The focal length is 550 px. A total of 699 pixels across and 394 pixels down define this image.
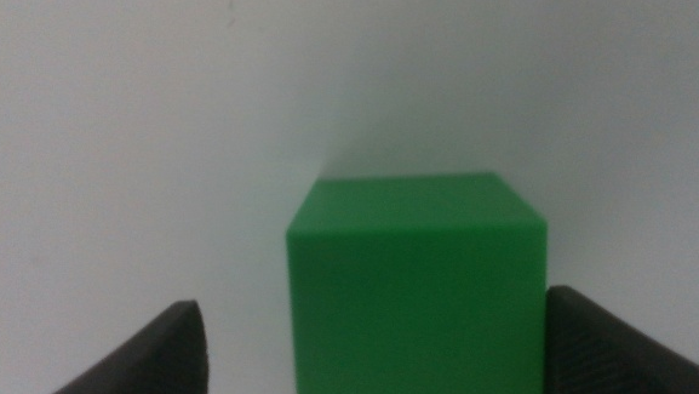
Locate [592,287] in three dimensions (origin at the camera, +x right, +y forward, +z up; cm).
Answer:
(7.3, 16.4, -2.7)

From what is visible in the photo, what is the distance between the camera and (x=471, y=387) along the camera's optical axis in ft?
0.372

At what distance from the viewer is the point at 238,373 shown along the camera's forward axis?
174 millimetres

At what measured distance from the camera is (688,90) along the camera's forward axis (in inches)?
6.04

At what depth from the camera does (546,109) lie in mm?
156

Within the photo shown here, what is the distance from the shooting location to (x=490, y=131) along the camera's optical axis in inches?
6.20

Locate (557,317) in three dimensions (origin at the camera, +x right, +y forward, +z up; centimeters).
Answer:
(4.1, 10.9, -2.4)

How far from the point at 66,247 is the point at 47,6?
7.0 centimetres

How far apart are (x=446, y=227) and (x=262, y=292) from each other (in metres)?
0.079

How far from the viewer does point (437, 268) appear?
0.109 meters

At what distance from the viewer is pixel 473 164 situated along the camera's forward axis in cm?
16.0

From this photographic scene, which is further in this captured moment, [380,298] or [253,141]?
[253,141]

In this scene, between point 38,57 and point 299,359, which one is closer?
point 299,359

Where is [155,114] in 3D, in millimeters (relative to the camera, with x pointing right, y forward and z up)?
(-56, 161, 24)

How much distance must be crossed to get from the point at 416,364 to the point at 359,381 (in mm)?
12

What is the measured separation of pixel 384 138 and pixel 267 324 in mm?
68

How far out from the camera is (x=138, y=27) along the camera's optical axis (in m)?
0.156

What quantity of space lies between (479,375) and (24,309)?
0.140 meters

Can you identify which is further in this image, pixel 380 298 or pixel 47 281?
pixel 47 281

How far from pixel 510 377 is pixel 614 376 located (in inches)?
1.09

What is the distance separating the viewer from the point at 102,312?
0.172 meters
